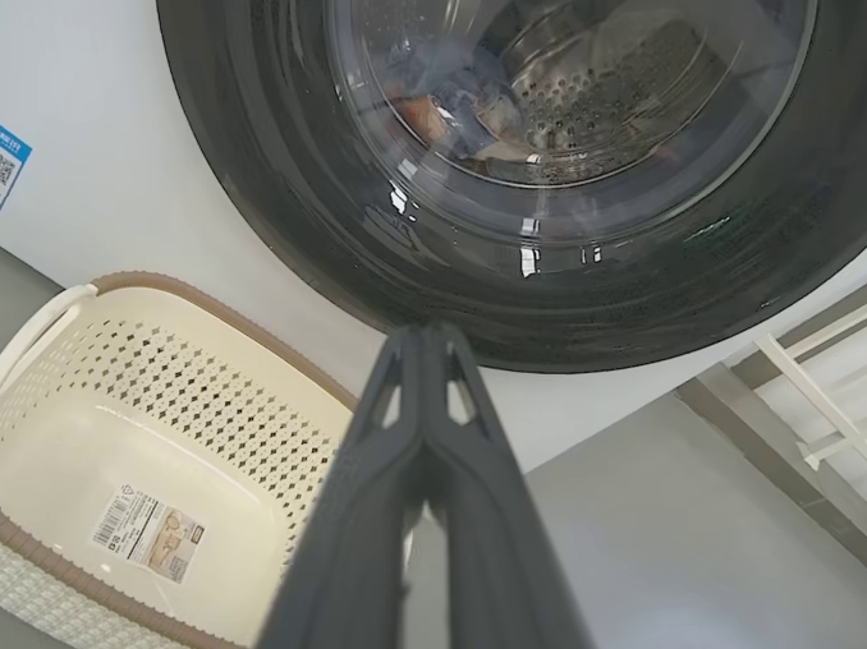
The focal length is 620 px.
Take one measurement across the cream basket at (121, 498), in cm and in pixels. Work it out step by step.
Actual span ≈ 23.1 cm
Edge pixels: (61, 640), (208, 297)
Span in the image = √((208 − 61)² + (640 − 297)²) = 373 px
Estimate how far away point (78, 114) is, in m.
0.438
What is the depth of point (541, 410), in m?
0.548
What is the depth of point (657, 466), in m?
1.103
